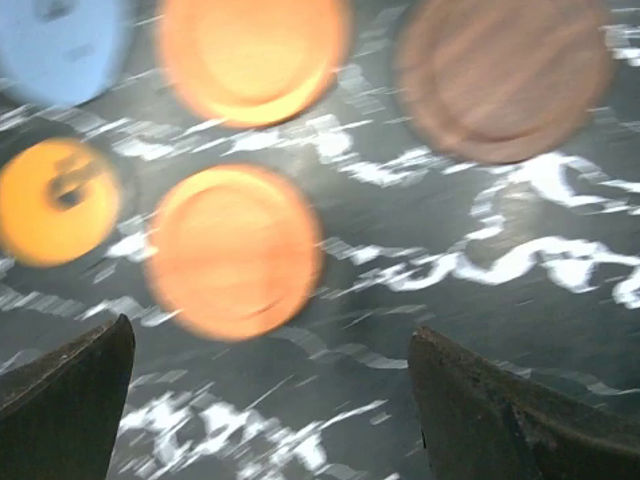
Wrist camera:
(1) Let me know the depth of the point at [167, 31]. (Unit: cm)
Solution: 25.6 cm.
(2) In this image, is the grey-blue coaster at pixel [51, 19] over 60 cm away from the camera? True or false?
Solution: False.
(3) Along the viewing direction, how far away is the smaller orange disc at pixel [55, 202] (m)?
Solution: 0.280 m.
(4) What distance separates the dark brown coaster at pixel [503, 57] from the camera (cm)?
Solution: 24.4 cm.
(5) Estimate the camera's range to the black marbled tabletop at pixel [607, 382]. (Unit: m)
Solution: 0.263 m.
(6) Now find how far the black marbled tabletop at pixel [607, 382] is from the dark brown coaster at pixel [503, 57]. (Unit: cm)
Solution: 16.2 cm.
